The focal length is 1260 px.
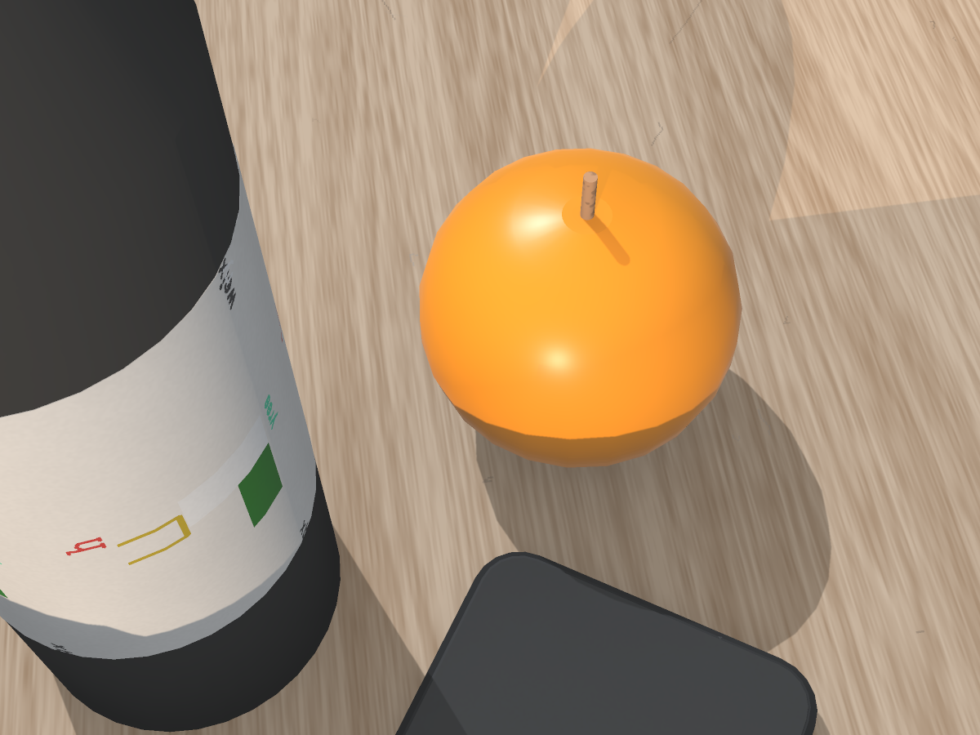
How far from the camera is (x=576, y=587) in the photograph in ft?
0.79

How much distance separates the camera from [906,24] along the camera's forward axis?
334mm

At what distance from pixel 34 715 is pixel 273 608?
0.195 feet

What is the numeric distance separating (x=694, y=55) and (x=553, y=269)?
13.2 cm

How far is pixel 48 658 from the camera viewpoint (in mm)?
211

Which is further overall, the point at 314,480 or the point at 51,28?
the point at 314,480

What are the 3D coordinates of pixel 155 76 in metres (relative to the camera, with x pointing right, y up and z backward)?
(-0.034, 0.029, -0.126)

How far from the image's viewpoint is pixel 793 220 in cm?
29.9

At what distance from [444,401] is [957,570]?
110mm

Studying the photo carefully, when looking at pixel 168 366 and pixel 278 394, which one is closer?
pixel 168 366

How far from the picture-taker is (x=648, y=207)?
8.98 inches

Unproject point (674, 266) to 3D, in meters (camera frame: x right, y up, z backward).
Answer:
(0.033, 0.018, -0.224)

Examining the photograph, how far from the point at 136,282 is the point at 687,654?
0.456ft

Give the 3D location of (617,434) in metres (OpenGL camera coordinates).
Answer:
(0.023, -0.012, -0.230)

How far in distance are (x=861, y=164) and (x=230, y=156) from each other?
0.20 metres

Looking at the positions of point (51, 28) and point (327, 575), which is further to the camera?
point (327, 575)

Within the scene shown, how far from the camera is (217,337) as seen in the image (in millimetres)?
154

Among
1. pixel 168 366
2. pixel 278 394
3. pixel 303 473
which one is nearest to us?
pixel 168 366

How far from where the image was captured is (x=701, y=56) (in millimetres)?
328

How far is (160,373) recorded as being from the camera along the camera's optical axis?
0.15 meters

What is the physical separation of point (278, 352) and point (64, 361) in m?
0.05

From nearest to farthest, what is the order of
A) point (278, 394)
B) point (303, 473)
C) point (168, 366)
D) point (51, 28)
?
point (51, 28), point (168, 366), point (278, 394), point (303, 473)

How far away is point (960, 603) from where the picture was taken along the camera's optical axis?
24.7cm
